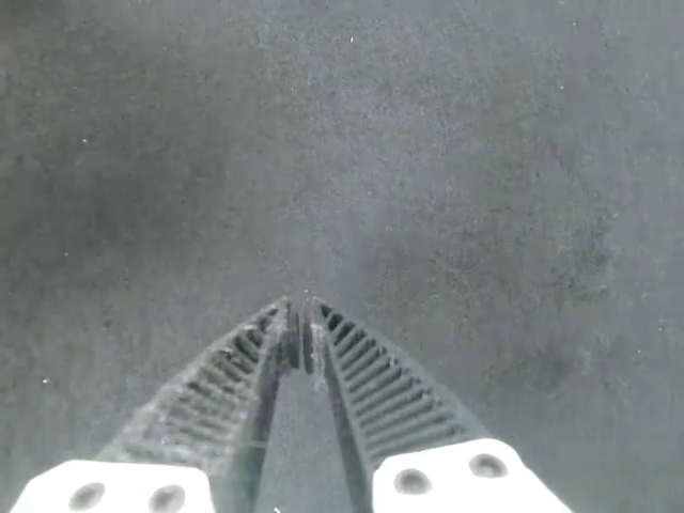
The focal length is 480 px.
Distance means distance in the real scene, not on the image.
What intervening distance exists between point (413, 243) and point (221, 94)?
97mm

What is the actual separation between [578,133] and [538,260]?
63 millimetres

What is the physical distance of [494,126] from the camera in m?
0.213

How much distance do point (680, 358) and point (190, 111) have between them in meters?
0.233

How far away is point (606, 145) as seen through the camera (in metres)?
0.222

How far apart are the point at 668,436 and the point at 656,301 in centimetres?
5.8

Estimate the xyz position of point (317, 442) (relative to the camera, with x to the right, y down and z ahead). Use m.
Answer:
(-0.007, 0.072, 0.182)

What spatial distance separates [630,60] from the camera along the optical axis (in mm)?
230

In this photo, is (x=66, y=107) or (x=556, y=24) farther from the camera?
(x=556, y=24)

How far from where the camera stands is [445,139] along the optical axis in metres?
0.208

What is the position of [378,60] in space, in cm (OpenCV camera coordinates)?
(1.8, -8.1, 20.7)

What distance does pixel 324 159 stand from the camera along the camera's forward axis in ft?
0.648

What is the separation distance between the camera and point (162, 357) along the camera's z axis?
17.7cm

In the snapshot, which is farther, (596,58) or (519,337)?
(596,58)

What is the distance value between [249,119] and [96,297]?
89 mm

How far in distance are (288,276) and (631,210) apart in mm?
157

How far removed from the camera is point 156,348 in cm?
17.7

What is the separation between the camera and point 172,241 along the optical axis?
7.19 inches

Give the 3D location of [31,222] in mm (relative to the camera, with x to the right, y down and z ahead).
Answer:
(-109, -10, 175)

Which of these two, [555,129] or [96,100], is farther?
[555,129]

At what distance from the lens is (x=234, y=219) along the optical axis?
18.8 centimetres
